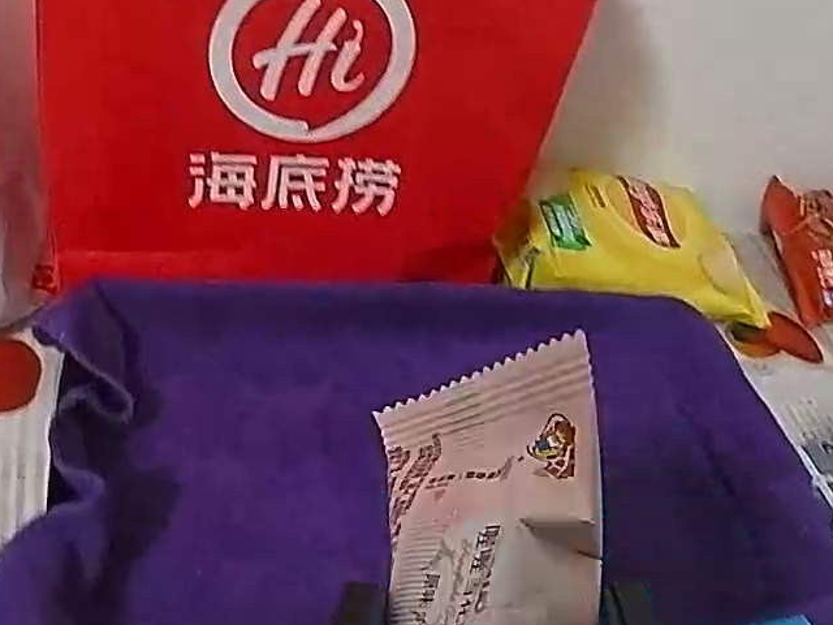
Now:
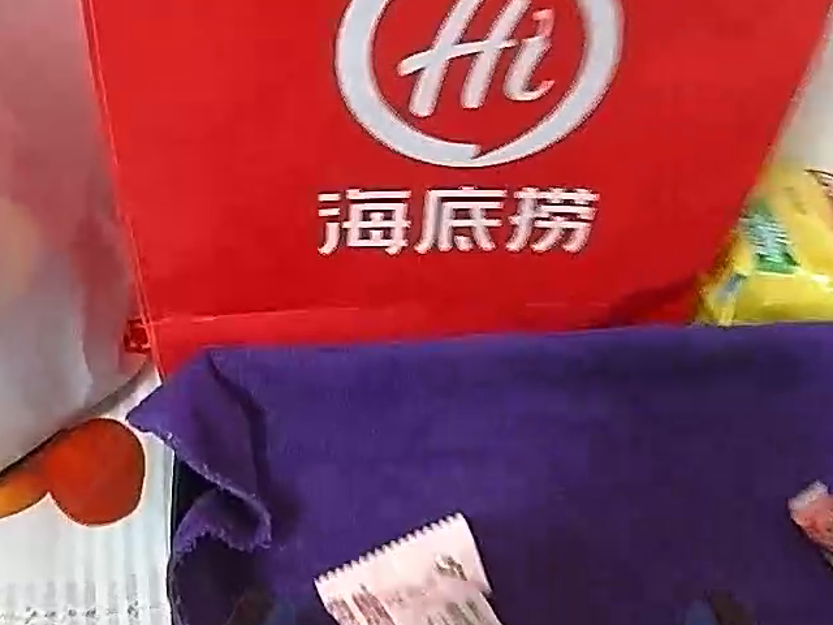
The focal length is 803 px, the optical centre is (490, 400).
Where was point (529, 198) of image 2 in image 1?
[348, 167]
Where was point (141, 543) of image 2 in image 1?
[32, 427]
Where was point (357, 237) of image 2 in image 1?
[217, 192]
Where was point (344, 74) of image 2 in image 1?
[213, 65]
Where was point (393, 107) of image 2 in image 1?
[247, 91]
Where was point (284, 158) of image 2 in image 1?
[166, 128]
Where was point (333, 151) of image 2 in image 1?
[202, 124]
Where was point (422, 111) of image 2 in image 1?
[268, 95]
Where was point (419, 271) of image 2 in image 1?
[263, 222]
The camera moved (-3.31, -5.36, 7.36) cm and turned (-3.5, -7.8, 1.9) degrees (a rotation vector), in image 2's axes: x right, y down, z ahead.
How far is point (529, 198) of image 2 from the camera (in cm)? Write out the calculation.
Same point in image 1: (348, 167)
Lens distortion: too large to triangulate
Depth ≈ 26.5 cm
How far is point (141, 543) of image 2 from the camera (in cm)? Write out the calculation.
Same point in image 1: (32, 427)
Lens distortion: too large to triangulate
Depth ≈ 26.8 cm
